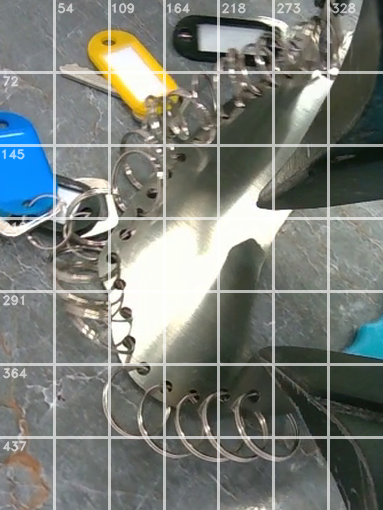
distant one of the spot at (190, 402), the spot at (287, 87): spot at (287, 87)
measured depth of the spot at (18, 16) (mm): 193
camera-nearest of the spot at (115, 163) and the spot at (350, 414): spot at (350, 414)
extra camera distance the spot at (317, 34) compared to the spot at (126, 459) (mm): 70
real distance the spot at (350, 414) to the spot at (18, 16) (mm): 199
